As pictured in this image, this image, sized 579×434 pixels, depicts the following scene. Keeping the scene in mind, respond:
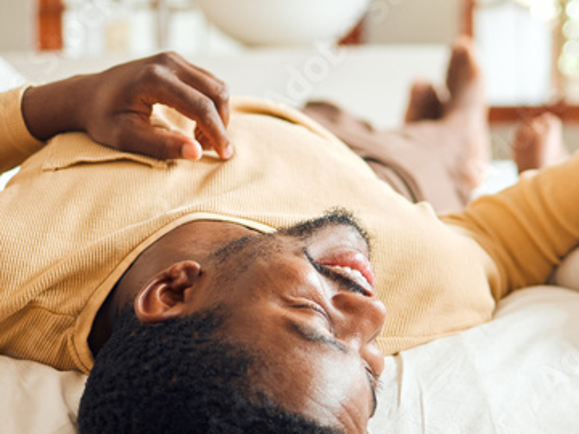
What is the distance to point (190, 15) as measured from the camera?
410 centimetres

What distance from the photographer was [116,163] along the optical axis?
1075 millimetres

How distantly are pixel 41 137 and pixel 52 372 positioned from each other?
366 millimetres

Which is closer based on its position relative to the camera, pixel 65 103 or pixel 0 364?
pixel 0 364

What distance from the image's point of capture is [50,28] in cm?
417

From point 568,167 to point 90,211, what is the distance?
555 mm

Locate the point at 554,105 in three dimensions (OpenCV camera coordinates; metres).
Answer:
(1.02, -0.43, 4.01)

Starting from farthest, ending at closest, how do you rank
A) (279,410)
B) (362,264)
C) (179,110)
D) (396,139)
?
(396,139), (179,110), (362,264), (279,410)

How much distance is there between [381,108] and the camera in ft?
9.09

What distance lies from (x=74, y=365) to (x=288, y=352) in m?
0.27

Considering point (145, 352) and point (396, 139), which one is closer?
point (145, 352)

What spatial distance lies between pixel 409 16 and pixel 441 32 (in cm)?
13

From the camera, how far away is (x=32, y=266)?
3.09 feet

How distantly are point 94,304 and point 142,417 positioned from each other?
0.22m

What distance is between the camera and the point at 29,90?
120cm

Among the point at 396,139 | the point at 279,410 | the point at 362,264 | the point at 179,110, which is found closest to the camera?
the point at 279,410

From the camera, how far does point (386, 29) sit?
13.0ft

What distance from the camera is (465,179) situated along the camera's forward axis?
178 cm

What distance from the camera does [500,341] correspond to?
887 mm

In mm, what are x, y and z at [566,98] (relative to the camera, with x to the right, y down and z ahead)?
(1081, -465, 4058)

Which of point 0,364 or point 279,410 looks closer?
point 279,410

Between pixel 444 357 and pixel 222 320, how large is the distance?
20 centimetres

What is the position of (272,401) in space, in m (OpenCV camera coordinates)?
(-0.01, 0.13, 0.71)
